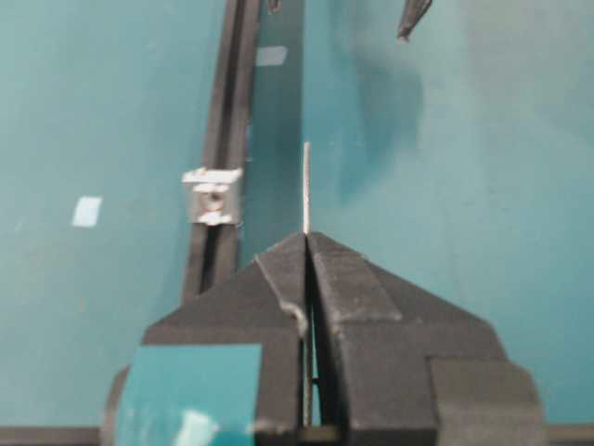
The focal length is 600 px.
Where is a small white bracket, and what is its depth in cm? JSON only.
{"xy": [213, 190], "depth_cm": 23.5}
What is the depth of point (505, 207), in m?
0.313
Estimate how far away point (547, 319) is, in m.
0.275
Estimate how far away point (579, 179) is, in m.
0.327
